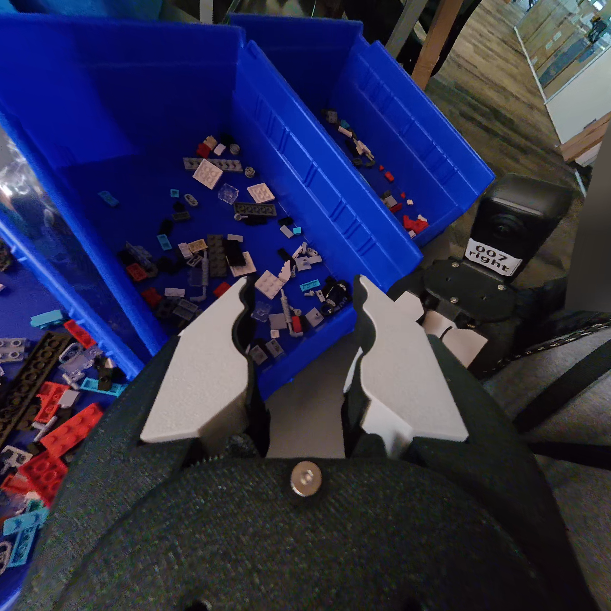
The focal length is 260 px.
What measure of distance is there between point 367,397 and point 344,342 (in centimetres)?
21.7

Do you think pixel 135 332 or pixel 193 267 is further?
pixel 193 267

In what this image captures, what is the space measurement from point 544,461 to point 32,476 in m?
0.42

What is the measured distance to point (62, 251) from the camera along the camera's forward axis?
0.21 m

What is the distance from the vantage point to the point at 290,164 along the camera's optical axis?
0.899ft

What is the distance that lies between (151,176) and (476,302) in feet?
1.09

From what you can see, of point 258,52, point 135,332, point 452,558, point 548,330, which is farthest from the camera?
point 548,330

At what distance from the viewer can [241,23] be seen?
0.25 m

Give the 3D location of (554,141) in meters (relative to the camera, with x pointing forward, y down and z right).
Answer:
(3.354, -2.147, 3.262)

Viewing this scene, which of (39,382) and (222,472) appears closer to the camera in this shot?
(222,472)

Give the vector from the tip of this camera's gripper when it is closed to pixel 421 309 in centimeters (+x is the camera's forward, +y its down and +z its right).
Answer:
(6.0, 1.9, 9.6)

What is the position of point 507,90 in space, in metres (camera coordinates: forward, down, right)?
(3.376, -2.831, 2.663)

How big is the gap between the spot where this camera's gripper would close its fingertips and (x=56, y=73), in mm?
244

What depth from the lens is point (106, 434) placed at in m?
0.06

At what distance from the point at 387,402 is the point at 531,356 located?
1.071ft

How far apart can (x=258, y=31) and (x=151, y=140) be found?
6.31 inches

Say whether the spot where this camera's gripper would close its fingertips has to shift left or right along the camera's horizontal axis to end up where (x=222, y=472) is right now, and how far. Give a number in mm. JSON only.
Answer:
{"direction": "left", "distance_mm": 17}

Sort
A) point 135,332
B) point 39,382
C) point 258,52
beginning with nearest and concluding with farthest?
point 135,332
point 39,382
point 258,52

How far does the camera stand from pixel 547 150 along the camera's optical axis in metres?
3.15

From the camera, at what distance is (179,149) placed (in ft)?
0.96

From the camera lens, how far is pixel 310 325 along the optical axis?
272 millimetres

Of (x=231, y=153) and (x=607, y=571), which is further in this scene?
(x=231, y=153)

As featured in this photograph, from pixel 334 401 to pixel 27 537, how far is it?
0.22 m

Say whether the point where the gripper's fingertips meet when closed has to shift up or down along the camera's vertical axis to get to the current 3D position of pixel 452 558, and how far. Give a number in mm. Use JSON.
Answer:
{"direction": "down", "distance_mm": 56}

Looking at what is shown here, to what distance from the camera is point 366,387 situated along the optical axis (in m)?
0.07

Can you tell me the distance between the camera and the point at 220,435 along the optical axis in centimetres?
6.6

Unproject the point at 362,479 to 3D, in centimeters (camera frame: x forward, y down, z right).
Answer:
(5.0, 3.4, 1.1)
